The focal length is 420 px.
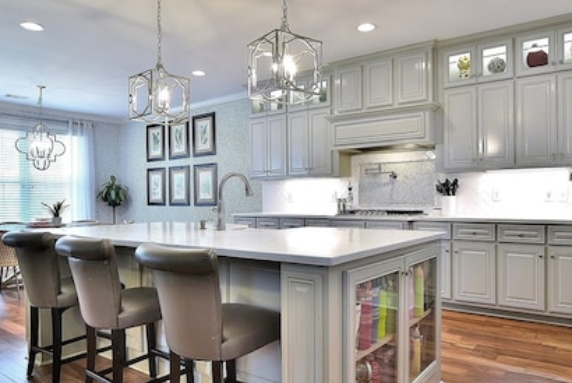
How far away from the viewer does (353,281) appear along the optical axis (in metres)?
1.58

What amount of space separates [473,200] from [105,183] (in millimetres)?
6497

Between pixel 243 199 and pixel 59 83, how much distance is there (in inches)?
112

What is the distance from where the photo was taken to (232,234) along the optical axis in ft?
8.10

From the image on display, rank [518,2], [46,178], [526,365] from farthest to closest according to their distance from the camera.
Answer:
[46,178], [518,2], [526,365]

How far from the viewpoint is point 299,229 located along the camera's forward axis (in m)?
2.60

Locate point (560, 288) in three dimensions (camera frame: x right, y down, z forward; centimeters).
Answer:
(224, 79, 328)

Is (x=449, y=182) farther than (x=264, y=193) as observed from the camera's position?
No

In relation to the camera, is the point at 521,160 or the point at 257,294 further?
the point at 521,160

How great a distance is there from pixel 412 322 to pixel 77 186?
710 cm

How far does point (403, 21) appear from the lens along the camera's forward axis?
3648 mm

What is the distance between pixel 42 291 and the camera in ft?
8.33

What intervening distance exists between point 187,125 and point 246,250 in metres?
5.83

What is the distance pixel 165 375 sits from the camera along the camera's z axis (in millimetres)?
2578

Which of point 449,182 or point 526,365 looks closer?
point 526,365

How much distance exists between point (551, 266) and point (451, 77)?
200 centimetres

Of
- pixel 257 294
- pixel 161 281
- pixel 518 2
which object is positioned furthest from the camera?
pixel 518 2

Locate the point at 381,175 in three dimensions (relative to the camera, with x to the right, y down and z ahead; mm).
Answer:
(1130, -187, 4880)

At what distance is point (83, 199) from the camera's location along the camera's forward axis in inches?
304

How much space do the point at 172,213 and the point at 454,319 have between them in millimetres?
5217

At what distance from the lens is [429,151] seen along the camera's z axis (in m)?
4.50

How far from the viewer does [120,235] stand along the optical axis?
2472 mm

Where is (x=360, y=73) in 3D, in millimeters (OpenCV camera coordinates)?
(836, -1301, 4635)
